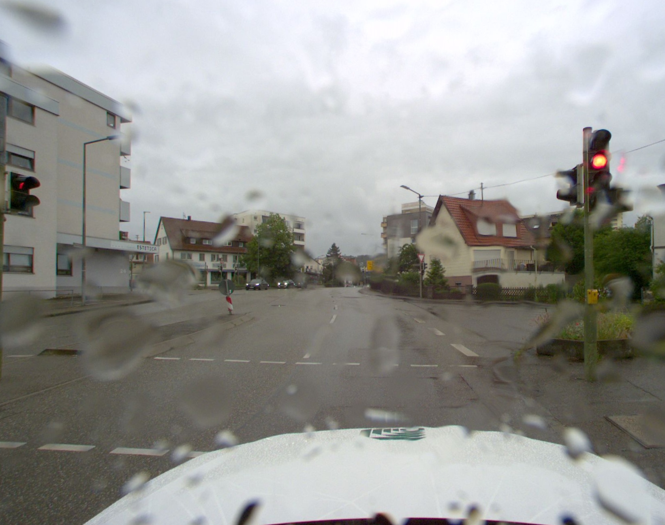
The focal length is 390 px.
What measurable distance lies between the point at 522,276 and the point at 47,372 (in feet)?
96.8

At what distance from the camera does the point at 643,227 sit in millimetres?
25809

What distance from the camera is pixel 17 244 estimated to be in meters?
25.6

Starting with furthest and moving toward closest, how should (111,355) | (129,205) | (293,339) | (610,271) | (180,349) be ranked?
(129,205), (610,271), (293,339), (180,349), (111,355)

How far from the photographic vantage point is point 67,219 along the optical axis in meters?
30.4

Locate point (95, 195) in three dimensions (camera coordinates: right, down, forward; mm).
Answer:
(-17392, -4930, 32557)

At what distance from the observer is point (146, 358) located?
26.0ft

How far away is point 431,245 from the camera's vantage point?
37.1 m

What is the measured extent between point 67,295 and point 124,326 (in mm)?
18835

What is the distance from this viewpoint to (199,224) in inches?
3210

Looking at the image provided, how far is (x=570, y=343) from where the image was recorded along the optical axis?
621 centimetres

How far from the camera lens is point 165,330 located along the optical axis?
10.9m

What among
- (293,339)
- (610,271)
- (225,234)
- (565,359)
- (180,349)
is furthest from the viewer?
(225,234)

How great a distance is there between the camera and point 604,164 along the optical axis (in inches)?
192

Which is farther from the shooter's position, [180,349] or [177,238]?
[177,238]

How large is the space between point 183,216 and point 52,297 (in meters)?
55.4

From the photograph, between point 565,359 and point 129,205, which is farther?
point 129,205

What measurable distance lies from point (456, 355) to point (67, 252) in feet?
101

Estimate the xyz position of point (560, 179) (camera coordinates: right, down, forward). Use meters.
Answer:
(3.45, -1.24, 5.55)

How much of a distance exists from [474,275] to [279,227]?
162 feet

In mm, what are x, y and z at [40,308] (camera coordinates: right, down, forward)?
(-14199, 2305, 21660)

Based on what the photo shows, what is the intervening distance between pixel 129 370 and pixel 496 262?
3049 cm

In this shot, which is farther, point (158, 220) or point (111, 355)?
point (158, 220)
